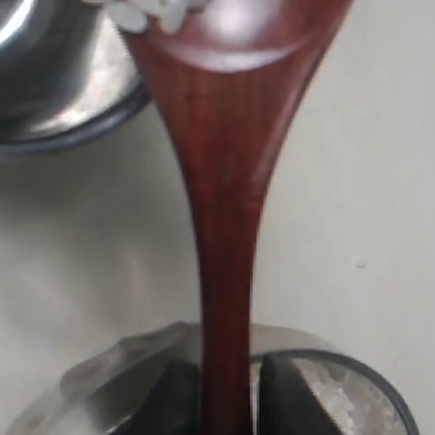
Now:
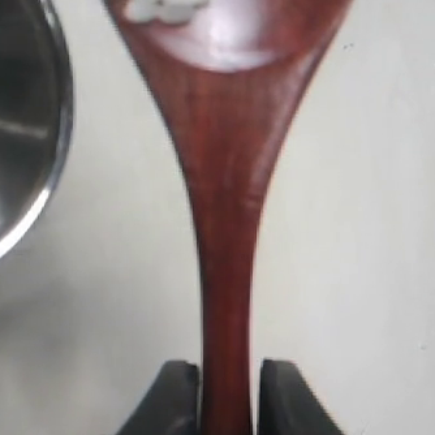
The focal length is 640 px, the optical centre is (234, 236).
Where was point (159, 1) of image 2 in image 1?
moved
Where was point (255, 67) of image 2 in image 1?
moved
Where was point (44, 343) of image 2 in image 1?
[166, 232]
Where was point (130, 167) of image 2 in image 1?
hidden
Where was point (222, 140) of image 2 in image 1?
moved
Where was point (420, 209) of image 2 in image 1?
out of view
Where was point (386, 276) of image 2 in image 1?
out of view
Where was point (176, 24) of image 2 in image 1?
moved
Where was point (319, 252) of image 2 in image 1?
out of view
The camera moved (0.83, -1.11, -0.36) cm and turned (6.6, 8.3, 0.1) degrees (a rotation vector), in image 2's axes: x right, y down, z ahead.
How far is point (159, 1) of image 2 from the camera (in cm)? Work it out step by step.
Same point in image 1: it moved, so can't triangulate
Depth by eye ≈ 8.6 cm
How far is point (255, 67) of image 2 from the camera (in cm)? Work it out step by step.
Same point in image 1: it moved, so can't triangulate
Depth by eye ≈ 8.9 cm
